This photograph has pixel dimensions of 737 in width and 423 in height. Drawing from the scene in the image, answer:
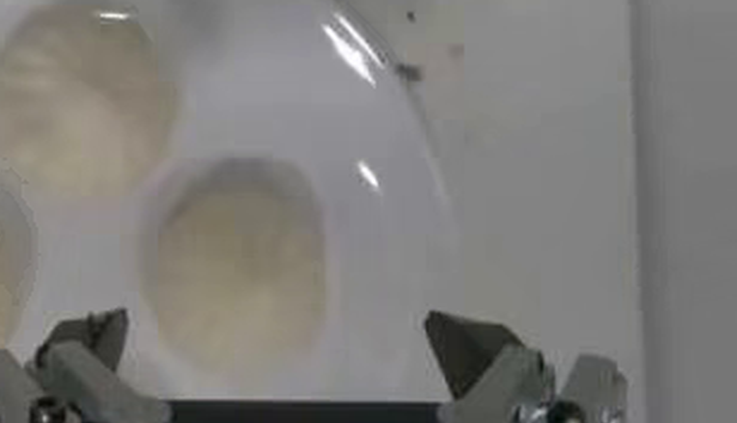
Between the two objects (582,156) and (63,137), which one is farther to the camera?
(582,156)

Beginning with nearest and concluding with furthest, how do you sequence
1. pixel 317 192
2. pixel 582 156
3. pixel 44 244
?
pixel 44 244, pixel 317 192, pixel 582 156

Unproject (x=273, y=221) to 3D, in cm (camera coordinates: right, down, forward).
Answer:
(-4.5, 0.4, 37.4)

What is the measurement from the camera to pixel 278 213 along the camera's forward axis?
0.376 meters

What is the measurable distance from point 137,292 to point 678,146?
317 millimetres

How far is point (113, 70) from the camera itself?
333 millimetres

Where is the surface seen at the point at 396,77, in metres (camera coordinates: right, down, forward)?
(0.013, -0.069, 0.413)

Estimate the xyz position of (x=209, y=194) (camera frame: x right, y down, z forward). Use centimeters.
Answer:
(-7.4, -0.8, 35.9)

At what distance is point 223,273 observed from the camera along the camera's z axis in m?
0.363

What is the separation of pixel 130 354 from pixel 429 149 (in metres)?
0.171

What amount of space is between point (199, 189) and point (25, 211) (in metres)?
0.078

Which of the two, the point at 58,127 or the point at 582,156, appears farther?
the point at 582,156

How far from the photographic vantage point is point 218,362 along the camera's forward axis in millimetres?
361

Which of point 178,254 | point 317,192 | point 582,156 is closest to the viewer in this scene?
point 178,254

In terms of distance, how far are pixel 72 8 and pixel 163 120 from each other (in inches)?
2.49

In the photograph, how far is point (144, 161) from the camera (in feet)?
1.128

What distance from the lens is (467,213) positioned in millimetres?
432

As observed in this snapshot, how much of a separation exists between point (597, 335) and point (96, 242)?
0.930 ft

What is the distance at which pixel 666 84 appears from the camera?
0.486 m

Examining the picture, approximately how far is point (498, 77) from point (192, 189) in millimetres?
185

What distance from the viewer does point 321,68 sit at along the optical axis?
374 mm

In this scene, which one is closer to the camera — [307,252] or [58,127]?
[58,127]

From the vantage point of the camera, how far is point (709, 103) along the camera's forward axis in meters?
0.460
